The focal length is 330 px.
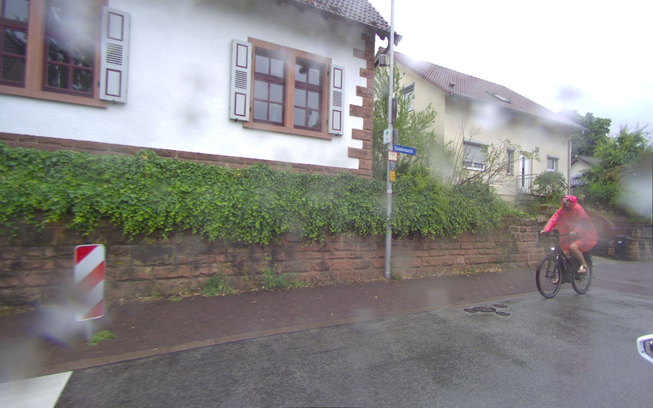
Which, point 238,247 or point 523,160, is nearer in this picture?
point 238,247

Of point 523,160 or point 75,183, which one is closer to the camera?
point 75,183

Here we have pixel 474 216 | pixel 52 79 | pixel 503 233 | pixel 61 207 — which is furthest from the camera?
pixel 503 233

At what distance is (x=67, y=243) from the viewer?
492 centimetres

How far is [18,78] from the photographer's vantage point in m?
6.12

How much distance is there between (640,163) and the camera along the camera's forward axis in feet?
59.7

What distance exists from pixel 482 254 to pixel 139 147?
805cm

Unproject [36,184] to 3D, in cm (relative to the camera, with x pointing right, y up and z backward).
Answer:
(-398, 29, -456)

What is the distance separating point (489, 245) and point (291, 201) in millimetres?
5723

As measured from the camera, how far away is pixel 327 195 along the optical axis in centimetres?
657

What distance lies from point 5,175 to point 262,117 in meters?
4.80

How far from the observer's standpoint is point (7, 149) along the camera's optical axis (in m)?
4.60

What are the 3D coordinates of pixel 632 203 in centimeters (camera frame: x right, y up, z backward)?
(1552, 15, -1714)

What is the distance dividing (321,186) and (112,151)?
3.55 metres

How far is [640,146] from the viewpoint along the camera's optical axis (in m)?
21.5

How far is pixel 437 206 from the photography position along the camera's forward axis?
7755 mm

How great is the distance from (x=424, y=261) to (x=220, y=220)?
4575 mm

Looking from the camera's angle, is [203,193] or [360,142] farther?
[360,142]

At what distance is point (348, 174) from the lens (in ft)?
23.1

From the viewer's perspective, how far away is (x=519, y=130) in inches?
688

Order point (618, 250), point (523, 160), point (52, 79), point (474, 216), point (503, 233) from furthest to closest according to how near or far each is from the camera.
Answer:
point (523, 160) → point (618, 250) → point (503, 233) → point (474, 216) → point (52, 79)

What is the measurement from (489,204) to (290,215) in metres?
5.62

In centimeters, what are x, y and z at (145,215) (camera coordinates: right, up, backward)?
(-283, -13, -515)
